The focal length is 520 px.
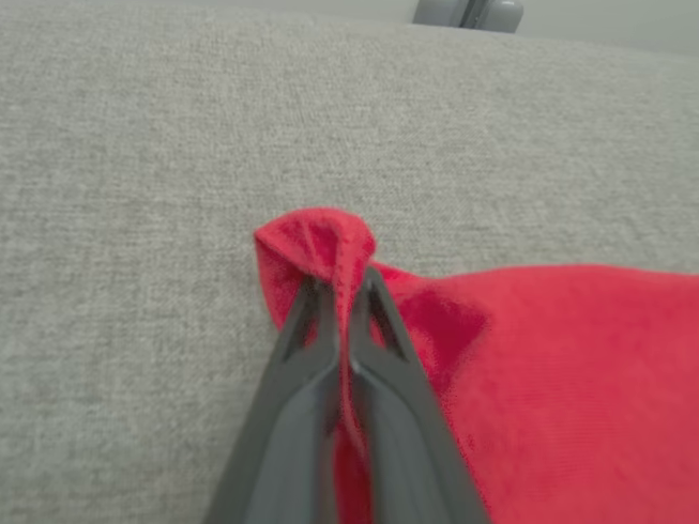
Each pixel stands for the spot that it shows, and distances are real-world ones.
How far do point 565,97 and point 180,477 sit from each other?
0.187 meters

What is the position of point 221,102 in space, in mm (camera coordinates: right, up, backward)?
(-38, 48, -155)

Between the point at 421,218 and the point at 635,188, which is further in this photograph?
the point at 635,188

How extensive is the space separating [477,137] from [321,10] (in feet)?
1.389

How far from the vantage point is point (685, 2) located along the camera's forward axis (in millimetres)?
566

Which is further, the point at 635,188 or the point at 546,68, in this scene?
the point at 546,68

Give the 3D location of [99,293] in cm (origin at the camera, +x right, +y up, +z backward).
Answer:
(-5.0, -0.6, -10.6)

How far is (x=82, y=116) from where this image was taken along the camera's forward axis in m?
0.139

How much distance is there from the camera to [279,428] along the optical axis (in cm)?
6.9

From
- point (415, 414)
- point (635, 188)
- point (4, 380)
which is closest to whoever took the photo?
point (415, 414)

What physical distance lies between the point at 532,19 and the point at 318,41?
47.1cm

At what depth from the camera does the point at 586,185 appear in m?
0.161

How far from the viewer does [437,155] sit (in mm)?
157

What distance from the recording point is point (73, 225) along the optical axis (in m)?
0.115

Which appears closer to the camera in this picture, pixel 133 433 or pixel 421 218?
pixel 133 433

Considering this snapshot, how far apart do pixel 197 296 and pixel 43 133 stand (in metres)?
0.066

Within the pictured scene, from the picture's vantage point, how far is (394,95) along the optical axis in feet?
0.575

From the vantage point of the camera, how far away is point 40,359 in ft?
0.314

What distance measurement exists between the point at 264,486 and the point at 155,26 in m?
0.168

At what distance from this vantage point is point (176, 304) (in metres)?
0.108

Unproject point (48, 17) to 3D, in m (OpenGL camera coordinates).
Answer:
(-0.100, 0.082, -0.169)

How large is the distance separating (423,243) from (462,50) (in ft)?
0.382

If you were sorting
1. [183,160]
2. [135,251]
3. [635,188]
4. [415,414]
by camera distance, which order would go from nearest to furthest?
[415,414]
[135,251]
[183,160]
[635,188]
